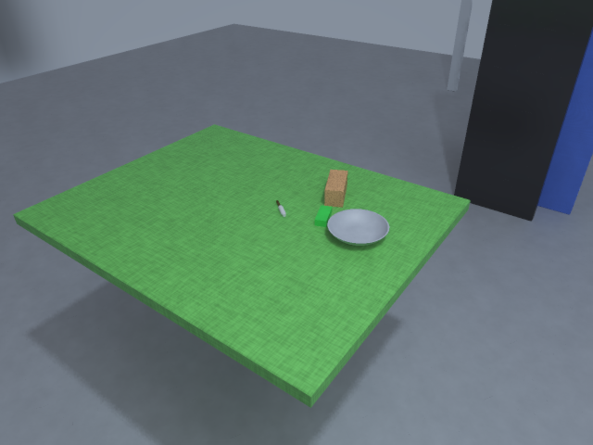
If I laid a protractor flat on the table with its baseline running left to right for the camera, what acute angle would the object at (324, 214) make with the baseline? about 75 deg
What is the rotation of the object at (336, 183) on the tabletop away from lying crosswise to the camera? about 79 deg
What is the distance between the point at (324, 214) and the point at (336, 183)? about 10cm
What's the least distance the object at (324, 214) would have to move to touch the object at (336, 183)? about 2cm
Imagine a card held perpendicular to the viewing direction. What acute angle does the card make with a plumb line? about 34 deg
